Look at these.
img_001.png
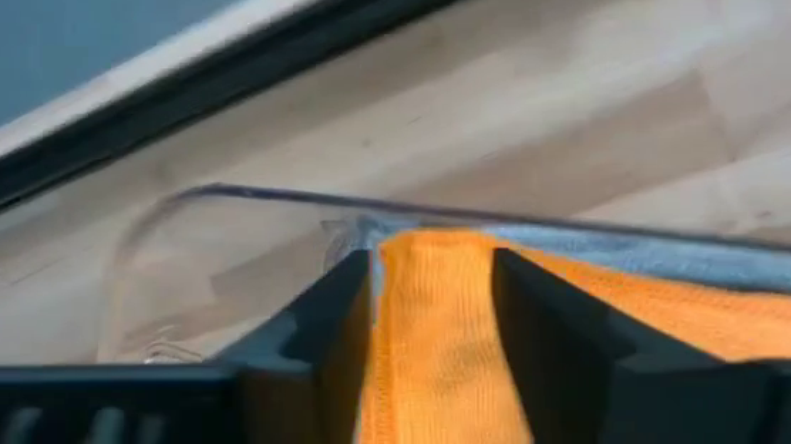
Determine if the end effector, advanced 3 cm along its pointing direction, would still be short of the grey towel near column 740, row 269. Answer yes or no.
yes

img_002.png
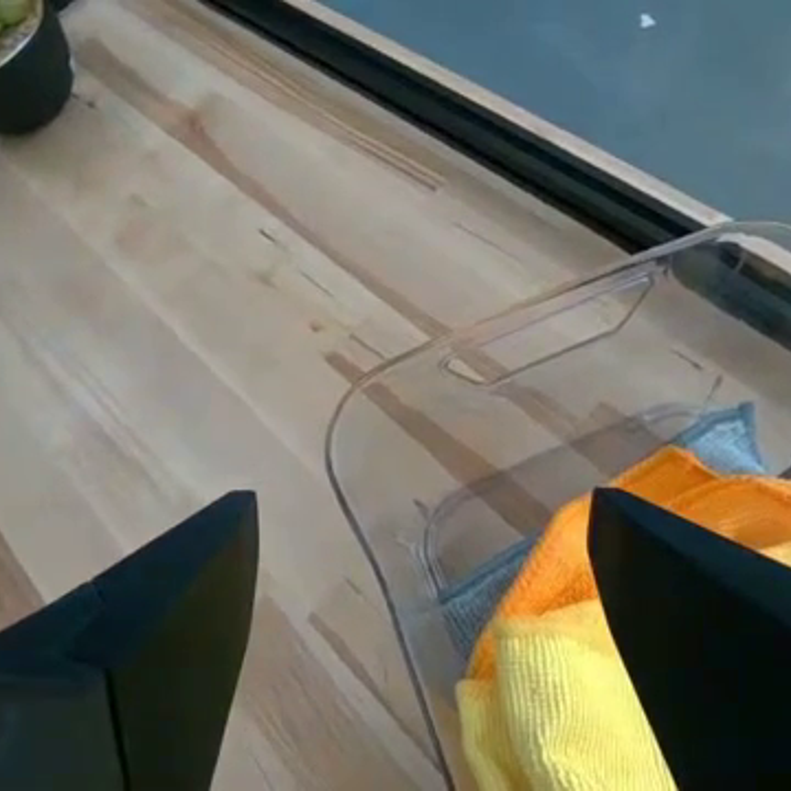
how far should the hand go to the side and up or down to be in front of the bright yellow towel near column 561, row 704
right 4.4 cm, down 9.3 cm

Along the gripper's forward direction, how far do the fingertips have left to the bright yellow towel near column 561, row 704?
5.9 cm

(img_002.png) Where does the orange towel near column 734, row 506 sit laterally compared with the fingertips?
right 11.5 cm

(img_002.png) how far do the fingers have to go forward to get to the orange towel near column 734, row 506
11.7 cm

